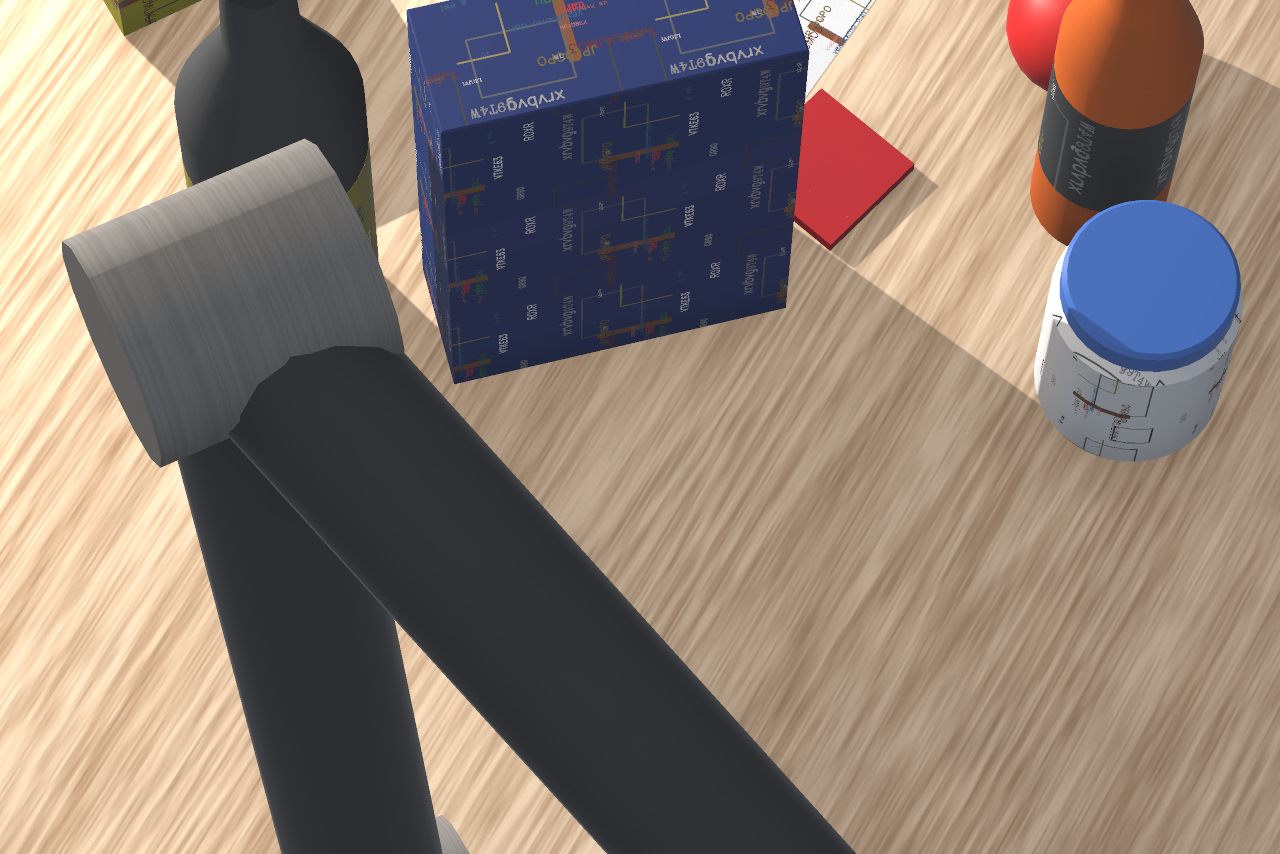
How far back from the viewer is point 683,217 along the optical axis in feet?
6.43

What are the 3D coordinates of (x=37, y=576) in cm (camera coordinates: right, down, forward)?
(-25.4, 6.3, 200.9)

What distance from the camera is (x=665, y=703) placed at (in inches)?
54.64

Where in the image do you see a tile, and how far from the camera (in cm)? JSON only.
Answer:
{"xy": [841, 170], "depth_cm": 208.8}

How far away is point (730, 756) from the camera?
139.3 cm

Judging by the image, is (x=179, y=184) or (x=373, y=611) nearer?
(x=373, y=611)

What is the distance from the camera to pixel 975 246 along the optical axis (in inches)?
81.89

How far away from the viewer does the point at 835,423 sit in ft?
6.71

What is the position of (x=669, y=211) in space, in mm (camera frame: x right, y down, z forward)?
(12, -88, 1953)

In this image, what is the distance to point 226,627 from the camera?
1522 millimetres

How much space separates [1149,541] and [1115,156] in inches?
6.50

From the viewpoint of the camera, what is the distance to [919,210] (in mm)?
2087

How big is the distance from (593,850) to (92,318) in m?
0.61

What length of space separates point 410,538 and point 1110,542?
697 millimetres

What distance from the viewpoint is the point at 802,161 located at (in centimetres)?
209.0

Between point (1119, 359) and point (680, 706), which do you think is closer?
point (680, 706)

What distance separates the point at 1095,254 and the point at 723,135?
0.566ft
